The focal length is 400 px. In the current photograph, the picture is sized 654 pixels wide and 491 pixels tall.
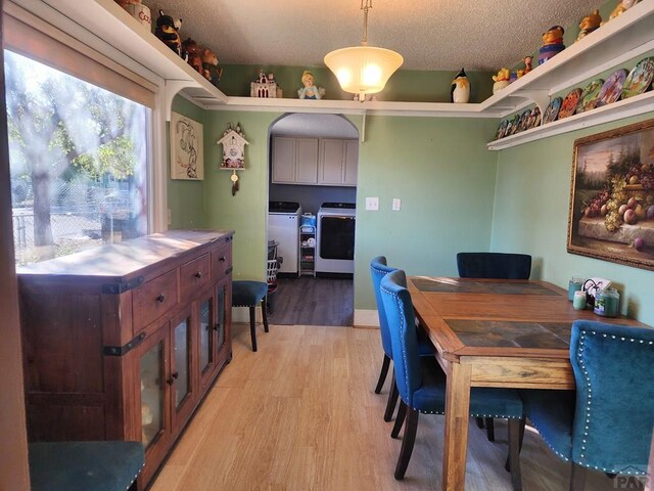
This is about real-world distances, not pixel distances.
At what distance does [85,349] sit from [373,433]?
1.46 meters

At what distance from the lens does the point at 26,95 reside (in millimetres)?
1536

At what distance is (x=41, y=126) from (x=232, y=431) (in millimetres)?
1668

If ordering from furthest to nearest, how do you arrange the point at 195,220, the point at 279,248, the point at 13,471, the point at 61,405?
the point at 279,248 > the point at 195,220 > the point at 61,405 > the point at 13,471

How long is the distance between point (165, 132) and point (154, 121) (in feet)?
0.36

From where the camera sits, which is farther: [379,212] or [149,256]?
[379,212]

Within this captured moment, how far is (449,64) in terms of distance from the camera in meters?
3.32

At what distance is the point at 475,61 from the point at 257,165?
1.99 m

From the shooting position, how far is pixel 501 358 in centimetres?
143

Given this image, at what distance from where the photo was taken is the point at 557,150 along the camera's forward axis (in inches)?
97.8

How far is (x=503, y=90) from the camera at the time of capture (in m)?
2.70

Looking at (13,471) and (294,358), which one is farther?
(294,358)

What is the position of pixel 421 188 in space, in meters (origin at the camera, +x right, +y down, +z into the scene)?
(0.84, -0.51, 3.58)

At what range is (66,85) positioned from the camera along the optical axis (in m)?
1.76

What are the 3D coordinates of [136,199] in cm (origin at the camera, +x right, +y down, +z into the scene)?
(-118, -28, 249)

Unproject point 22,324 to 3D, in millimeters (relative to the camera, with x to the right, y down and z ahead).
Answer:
(-987, 257, 1304)

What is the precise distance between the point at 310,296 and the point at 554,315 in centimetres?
320

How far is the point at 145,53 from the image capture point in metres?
2.07

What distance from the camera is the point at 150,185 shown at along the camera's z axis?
8.57 feet

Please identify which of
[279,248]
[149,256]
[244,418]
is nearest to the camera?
[149,256]

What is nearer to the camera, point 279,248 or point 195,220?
point 195,220

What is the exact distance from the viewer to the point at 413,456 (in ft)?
6.37

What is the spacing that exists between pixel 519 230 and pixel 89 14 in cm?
291
